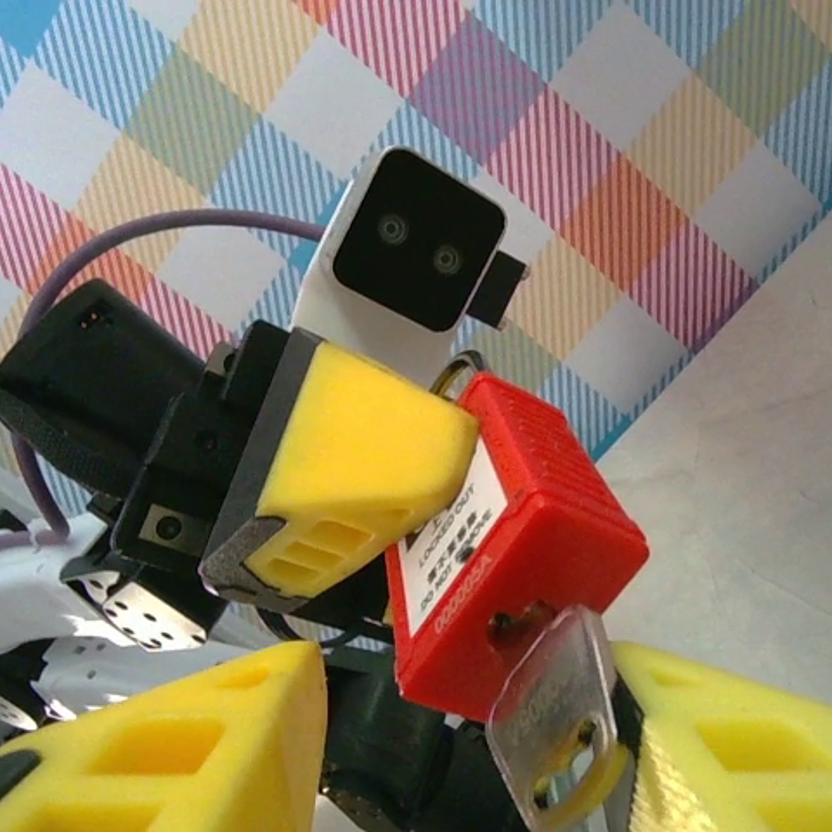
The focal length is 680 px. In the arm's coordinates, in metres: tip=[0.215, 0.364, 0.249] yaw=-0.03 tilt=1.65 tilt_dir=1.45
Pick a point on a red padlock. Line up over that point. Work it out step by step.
Red padlock: pixel (515, 522)
Spot straight below the gripper: (457, 675)
Gap right in the image ≈ 0.021 m
Gap up in the image ≈ 0.004 m
Image right, in the arm's axes = (cos(yaw), sin(yaw)) = (cos(-0.03), sin(-0.03)) = (1.000, -0.030)
Image up, in the arm's axes = (-sin(yaw), cos(yaw)) = (0.030, 1.000)
Move = gap right × image right + gap up × image up = 0.021 × (1.000, -0.030) + 0.004 × (0.030, 1.000) = (0.021, 0.003) m
Target = tip + move = (0.215, 0.364) + (0.021, 0.003) = (0.236, 0.367) m
Distance to move = √(0.021² + 0.003²) = 0.021 m
Lined up already (within 0.02 m)? 0.021 ≥ 0.02, so no
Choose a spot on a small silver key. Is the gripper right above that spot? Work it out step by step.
Small silver key: pixel (553, 694)
Spot straight below the gripper: (457, 675)
Gap right in the image ≈ 0.009 m
Gap up in the image ≈ -0.007 m
Image right, in the arm's axes = (cos(yaw), sin(yaw)) = (cos(-0.03), sin(-0.03)) = (1.000, -0.030)
Image up, in the arm's axes = (-sin(yaw), cos(yaw)) = (0.030, 1.000)
Move = gap right × image right + gap up × image up = 0.009 × (1.000, -0.030) + (-0.007) × (0.030, 1.000) = (0.009, -0.007) m
Target = tip + move = (0.215, 0.364) + (0.009, -0.007) = (0.224, 0.357) m
Distance to move = √(0.009² + (-0.007)²) = 0.011 m
Lined up (within 0.02 m)? 0.011 < 0.02, so yes
